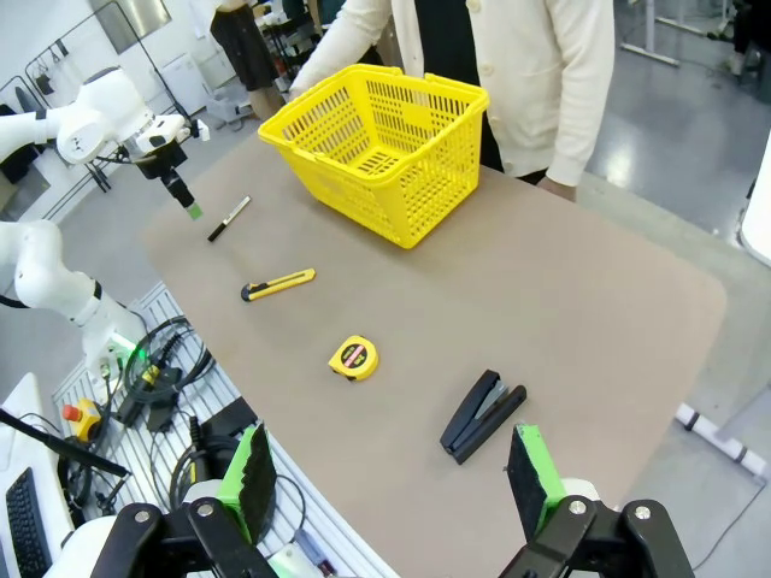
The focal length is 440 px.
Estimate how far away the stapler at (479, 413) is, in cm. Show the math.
True size ~ 5.3 cm
Edge pixels: (464, 398), (495, 429)
Apparent size = sqrt((495 - 464)**2 + (429 - 398)**2) = 44 px
Depth = focal length * true size / apparent size = 440 * 5.3 / 44 = 53.0 cm
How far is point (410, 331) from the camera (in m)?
0.630
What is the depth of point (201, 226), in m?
0.946
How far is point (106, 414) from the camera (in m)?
0.846
